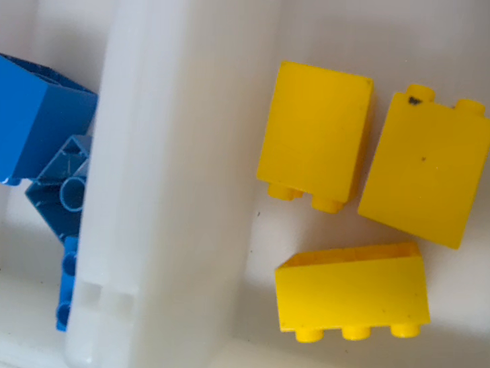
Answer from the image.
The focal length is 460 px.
How far is the yellow brick near x=434, y=143 from me, looking through this camera? No need to be exact. Say it as you would aloud. Answer: Fourteen centimetres.
How far is the small blue plastic brick near x=31, y=106 from me, looking through this camera? No need to be exact. Say it as you would aloud. Answer: Eighteen centimetres.
How far is the blue lego near x=58, y=188 from me, looking through this camera? No need to be exact. Say it as you would aloud. Answer: Nineteen centimetres.
Check whether the width of the yellow brick near x=434, y=143 is under 6 centimetres. Answer: Yep.
